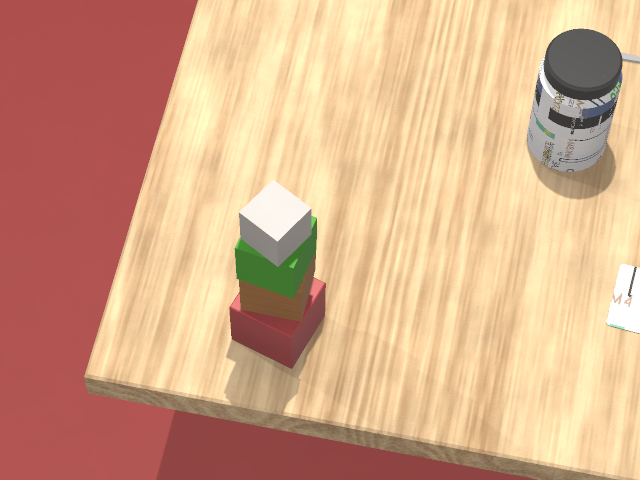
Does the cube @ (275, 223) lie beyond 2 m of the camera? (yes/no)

No.

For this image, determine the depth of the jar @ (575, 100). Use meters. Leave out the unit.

1.33

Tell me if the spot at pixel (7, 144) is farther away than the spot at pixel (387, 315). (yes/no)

Yes.

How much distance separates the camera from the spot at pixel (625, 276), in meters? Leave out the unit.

1.37

